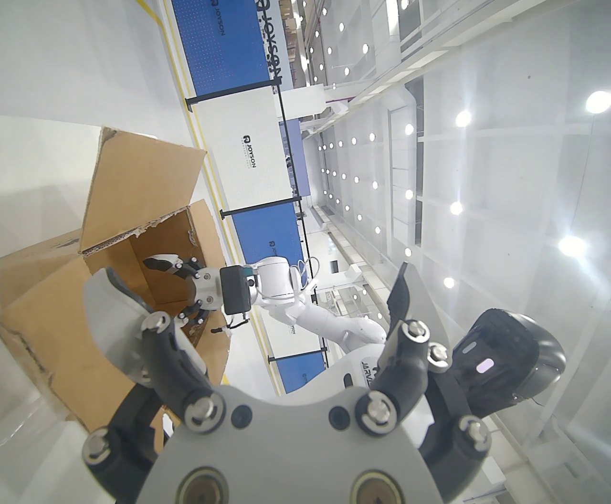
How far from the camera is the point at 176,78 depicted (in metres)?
2.375

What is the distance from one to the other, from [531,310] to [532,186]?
91.79 inches

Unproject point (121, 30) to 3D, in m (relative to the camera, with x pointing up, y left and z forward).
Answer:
(1.626, 1.231, 1.466)

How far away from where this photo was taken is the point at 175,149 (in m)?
0.293

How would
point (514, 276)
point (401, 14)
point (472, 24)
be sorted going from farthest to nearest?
point (401, 14) > point (514, 276) > point (472, 24)

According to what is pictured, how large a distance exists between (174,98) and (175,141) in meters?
0.543

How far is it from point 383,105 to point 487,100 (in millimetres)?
3015

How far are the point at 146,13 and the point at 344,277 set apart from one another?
24.506 feet

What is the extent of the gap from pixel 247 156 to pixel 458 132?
4.774 meters

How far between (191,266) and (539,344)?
0.646 m

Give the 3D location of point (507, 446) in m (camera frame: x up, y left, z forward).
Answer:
(-4.128, -4.694, 4.405)

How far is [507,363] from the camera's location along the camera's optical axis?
1.391ft

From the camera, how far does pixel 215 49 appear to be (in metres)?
2.354

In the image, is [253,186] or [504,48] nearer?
[253,186]

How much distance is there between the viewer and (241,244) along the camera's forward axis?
11.057ft

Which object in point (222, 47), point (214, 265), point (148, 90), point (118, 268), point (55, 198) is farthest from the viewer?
point (222, 47)

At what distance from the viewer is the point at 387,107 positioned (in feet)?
20.872

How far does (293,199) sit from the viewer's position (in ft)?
10.179

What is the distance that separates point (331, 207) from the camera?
30.056ft

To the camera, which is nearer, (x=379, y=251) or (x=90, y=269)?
(x=90, y=269)

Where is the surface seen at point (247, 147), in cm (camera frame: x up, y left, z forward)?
(133.8, 55.0, 279.6)

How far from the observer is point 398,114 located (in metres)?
6.085

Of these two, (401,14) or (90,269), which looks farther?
(401,14)
